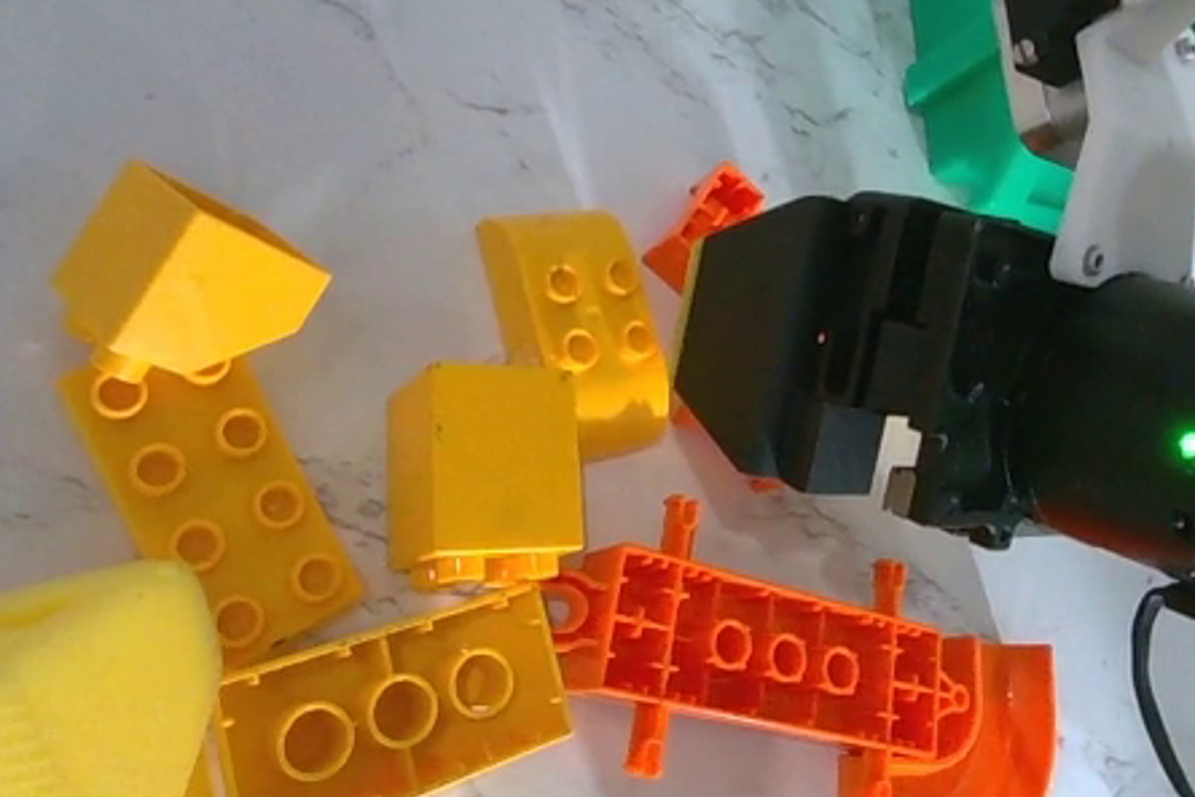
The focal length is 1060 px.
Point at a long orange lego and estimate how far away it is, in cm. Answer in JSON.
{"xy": [670, 634], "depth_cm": 22.9}
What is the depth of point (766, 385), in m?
0.22
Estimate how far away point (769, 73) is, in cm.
33.6
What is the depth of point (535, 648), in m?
0.21
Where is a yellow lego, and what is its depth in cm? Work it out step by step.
Position in the image: (366, 723)
Edges: (223, 775), (554, 665)
Size in pixels = √((554 − 223)² + (775 − 665)²) = 349 px
Real size ≈ 6.2 cm
Distance from the camera = focal length × real size ÷ size in pixels = 1060 × 6.2 ÷ 349 = 18.8 cm
